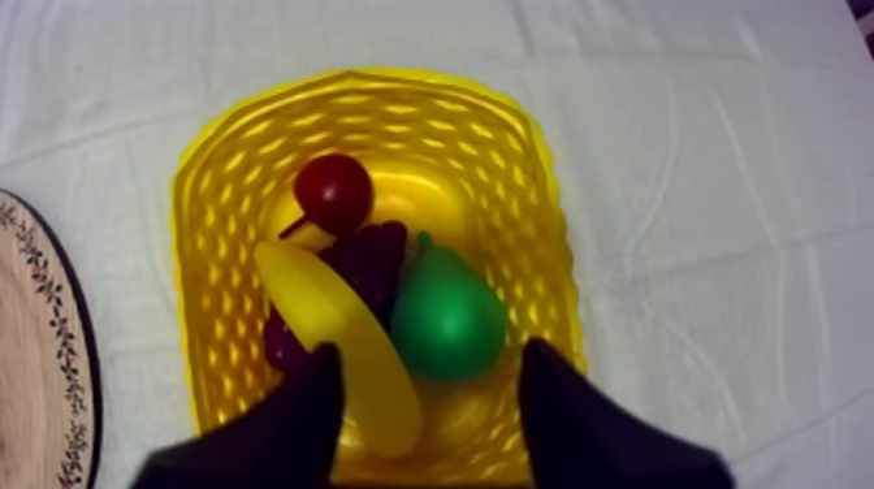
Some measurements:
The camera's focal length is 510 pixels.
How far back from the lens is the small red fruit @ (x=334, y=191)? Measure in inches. Somewhere near 10.8 inches.
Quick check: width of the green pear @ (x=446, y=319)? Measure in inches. That'd be about 2.5 inches.
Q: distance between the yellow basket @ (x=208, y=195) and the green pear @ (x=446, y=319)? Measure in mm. Approximately 137 millimeters.
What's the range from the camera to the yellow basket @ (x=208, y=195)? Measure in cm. The depth is 22.9 centimeters.
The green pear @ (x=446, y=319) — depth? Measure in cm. The depth is 25.9 centimeters.
